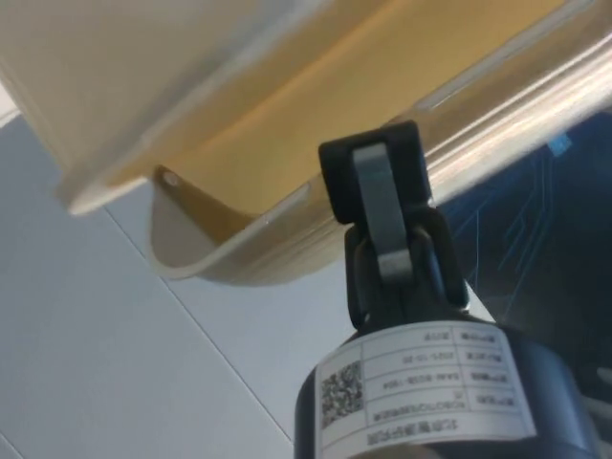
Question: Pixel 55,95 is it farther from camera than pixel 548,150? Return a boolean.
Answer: false

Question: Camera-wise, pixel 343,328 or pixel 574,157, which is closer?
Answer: pixel 343,328

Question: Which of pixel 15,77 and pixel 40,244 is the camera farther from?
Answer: pixel 40,244

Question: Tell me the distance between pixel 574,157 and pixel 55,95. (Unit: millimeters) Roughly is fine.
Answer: around 2784mm

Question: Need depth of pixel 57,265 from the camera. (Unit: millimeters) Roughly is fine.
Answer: around 1156mm

